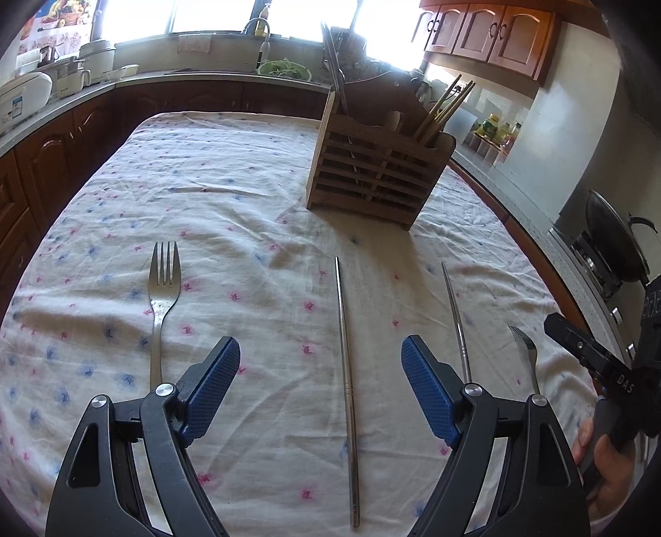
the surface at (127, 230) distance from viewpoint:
196 millimeters.
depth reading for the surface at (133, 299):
156 millimeters.
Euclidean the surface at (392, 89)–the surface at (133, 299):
341 millimeters.
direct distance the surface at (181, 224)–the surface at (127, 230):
59 millimeters.
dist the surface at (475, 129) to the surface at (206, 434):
1517 millimeters.
